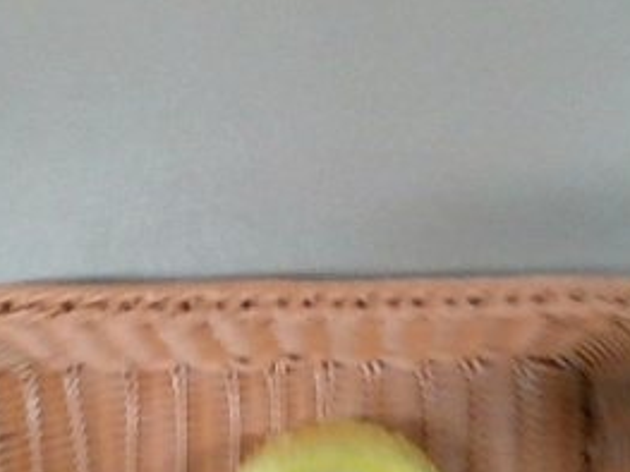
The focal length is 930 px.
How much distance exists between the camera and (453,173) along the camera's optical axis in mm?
421

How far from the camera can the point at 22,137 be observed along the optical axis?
0.43 metres

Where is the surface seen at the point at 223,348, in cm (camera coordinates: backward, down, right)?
(-39.6, 4.9, -3.9)

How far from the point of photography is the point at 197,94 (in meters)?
0.42

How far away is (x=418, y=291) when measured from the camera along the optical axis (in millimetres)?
358

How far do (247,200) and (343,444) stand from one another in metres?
0.12

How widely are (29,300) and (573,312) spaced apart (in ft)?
0.69

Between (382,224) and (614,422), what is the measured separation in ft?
0.43

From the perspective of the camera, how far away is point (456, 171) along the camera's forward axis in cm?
42.1

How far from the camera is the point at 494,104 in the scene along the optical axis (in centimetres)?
42.1

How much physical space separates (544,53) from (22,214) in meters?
0.25

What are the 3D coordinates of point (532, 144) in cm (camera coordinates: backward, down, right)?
(-42.0, -4.0, 9.6)

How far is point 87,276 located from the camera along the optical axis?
0.42m

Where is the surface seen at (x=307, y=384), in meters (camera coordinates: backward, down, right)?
(-0.415, 0.067, -0.004)

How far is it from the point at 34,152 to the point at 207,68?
0.288 feet

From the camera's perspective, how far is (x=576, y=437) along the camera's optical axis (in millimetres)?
412

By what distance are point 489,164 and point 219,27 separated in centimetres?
13.6

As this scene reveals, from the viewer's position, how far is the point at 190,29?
16.75 inches
